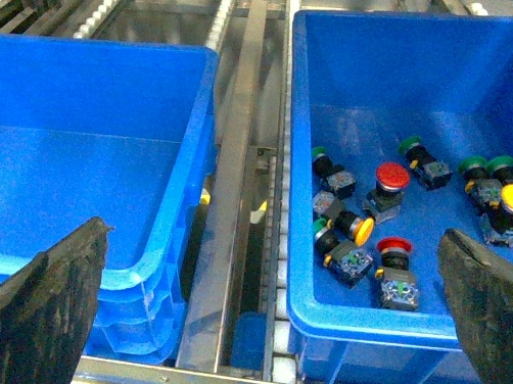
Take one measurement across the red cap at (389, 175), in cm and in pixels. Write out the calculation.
Real span: about 3.9 cm
Edges: (376, 175), (408, 175)
Span in the image = 408 - 376 = 32 px
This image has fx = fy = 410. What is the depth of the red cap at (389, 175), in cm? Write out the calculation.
Distance from the camera = focal length * real span / span in the image = 410 * 3.9 / 32 = 50.0 cm
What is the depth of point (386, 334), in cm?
27.2
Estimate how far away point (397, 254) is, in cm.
46.9
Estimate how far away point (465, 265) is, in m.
0.090
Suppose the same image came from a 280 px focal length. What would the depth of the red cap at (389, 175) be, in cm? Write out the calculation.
Distance from the camera = focal length * real span / span in the image = 280 * 3.9 / 32 = 34.1 cm
